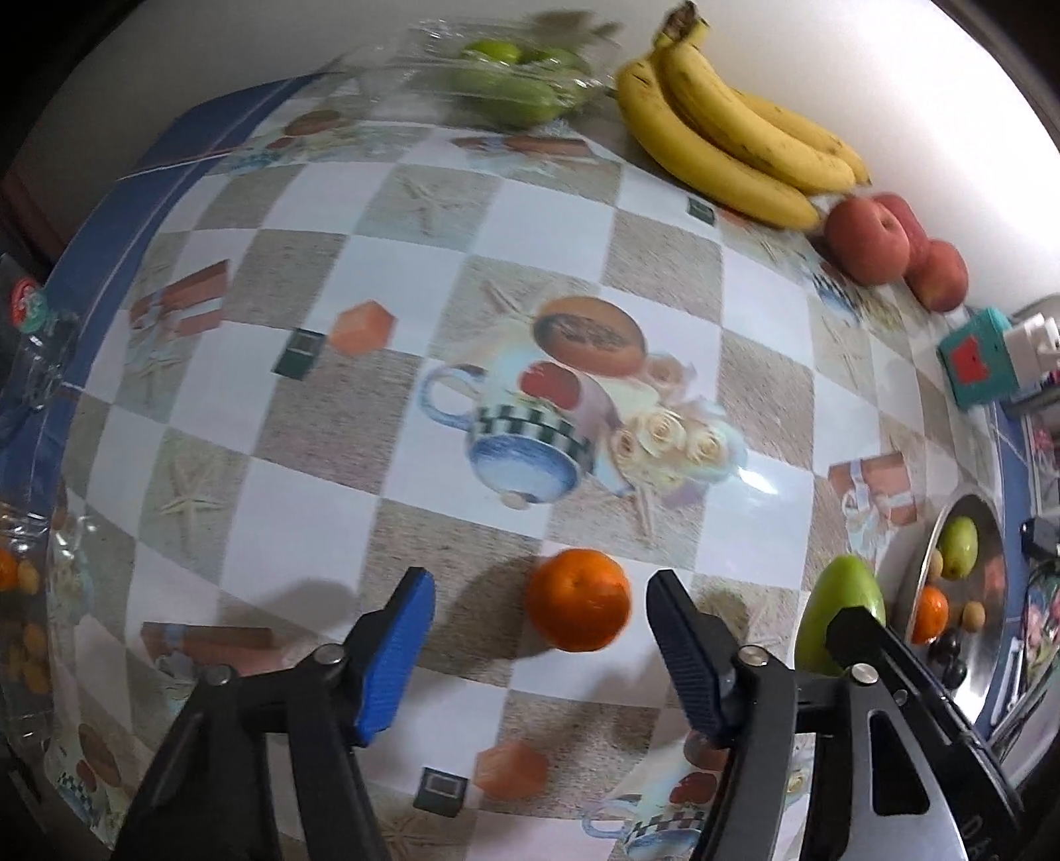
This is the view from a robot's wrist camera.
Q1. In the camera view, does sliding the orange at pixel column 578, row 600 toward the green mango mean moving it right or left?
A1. right

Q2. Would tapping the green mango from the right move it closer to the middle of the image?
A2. yes

